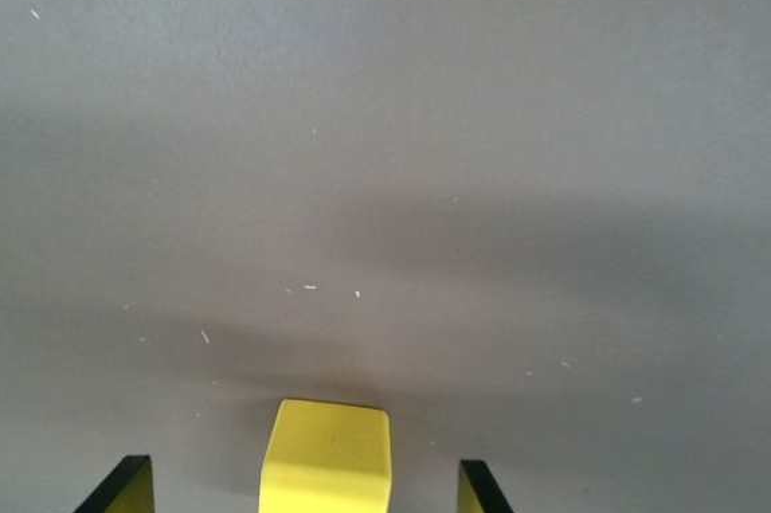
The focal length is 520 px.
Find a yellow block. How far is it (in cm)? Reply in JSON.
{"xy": [328, 462], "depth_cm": 19.7}
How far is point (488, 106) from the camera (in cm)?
19.3
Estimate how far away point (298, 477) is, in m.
0.189
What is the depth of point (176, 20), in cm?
19.3
